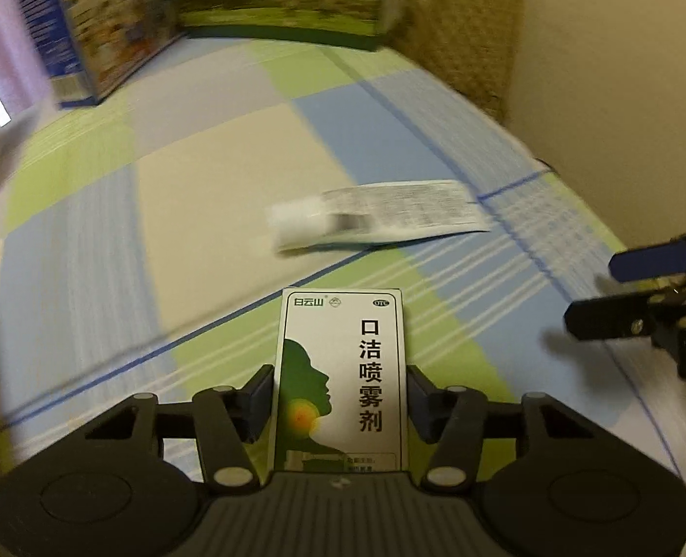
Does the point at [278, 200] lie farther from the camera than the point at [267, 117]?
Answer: no
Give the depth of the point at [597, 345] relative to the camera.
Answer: About 17.4 cm.
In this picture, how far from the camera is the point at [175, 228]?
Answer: Depth: 21.1 cm.
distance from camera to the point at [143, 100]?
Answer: The point at [143, 100] sits about 29.5 cm away.
